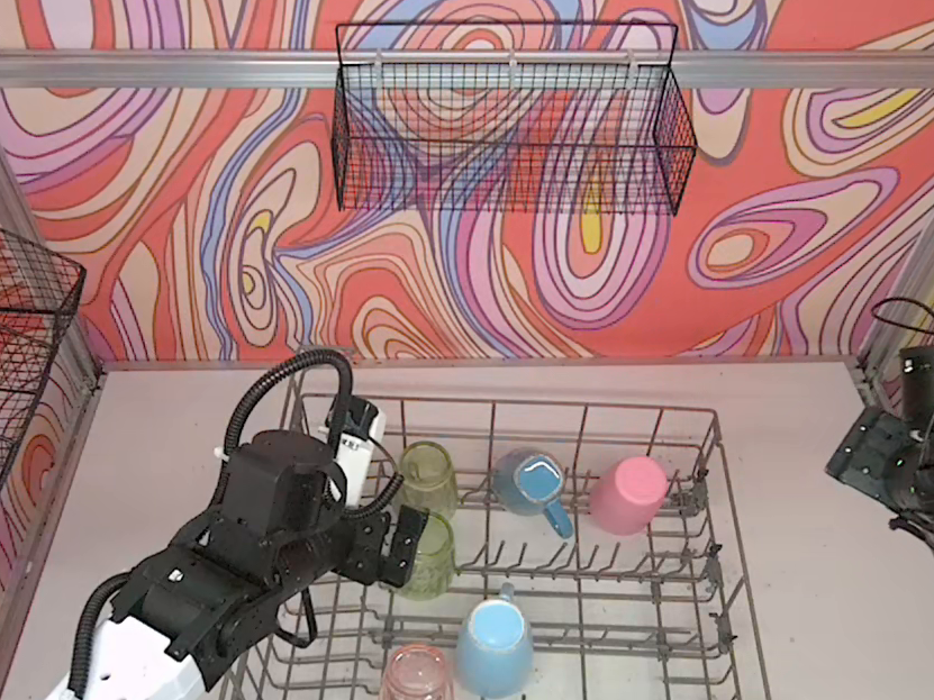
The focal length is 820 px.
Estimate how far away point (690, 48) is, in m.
0.941
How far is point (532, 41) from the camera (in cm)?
93.4
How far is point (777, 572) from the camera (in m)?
0.998
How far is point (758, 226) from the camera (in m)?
1.122
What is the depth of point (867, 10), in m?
0.912
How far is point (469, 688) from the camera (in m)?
0.896
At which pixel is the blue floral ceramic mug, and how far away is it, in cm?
(525, 482), 89.8 cm
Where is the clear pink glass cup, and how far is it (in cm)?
(417, 692), 78.4 cm
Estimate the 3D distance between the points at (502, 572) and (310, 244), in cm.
51.8
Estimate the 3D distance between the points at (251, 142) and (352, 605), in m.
0.577
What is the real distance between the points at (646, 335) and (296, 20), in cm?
65.8
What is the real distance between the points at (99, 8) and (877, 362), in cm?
115.8
